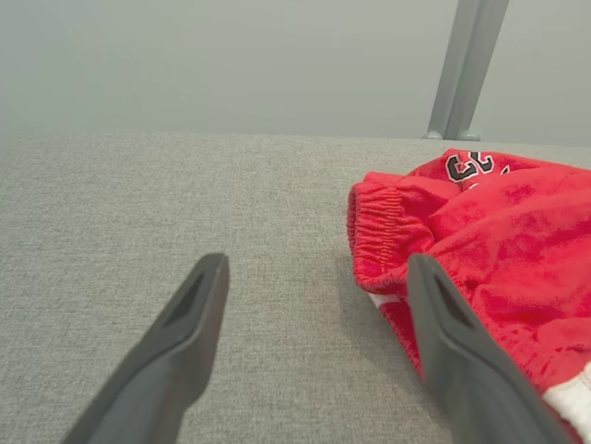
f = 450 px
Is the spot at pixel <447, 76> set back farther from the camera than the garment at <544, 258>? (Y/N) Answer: Y
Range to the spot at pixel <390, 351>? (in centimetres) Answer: 19.3 cm
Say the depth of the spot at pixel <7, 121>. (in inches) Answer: 25.2 in
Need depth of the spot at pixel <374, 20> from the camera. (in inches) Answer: 24.1 in
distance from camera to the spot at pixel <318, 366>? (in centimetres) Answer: 18.5 cm
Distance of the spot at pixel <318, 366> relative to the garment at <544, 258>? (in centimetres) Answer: 10.7 cm
